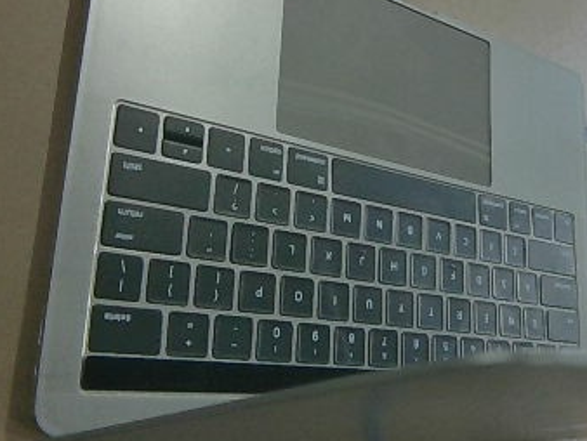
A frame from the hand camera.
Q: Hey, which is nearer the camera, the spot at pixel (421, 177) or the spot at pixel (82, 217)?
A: The spot at pixel (82, 217) is closest.
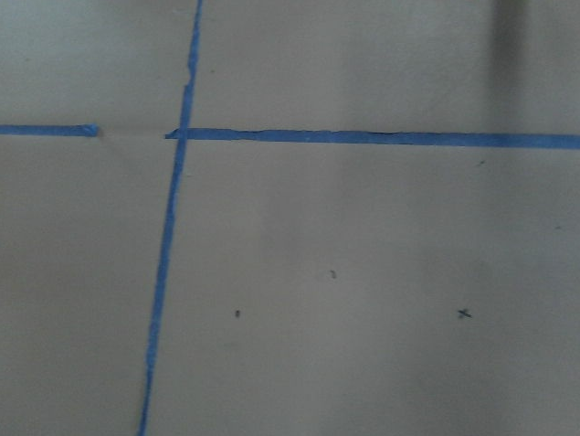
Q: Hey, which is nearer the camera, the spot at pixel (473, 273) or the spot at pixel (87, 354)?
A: The spot at pixel (473, 273) is closest.
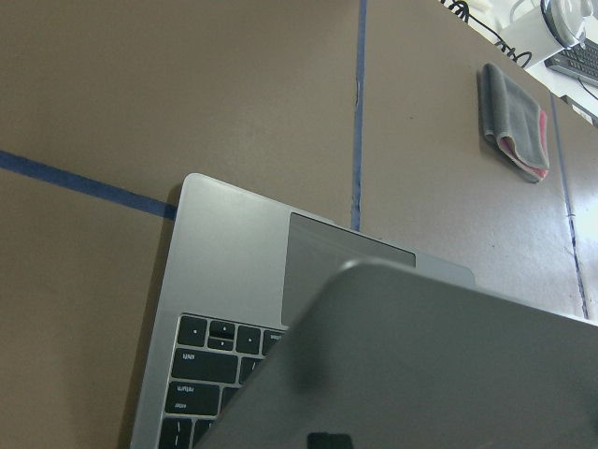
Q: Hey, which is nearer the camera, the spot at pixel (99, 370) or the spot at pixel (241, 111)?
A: The spot at pixel (99, 370) is closest.
